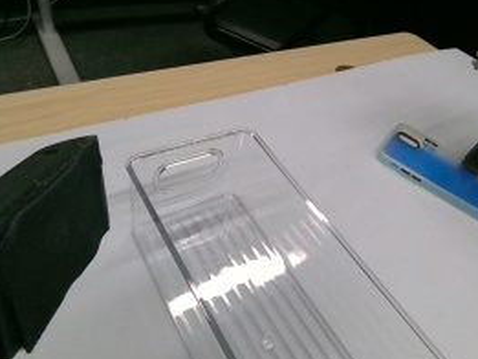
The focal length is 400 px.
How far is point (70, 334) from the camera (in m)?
0.241
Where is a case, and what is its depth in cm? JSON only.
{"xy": [275, 297], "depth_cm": 28.8}
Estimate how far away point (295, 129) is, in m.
0.437
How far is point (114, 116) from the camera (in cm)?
41.5
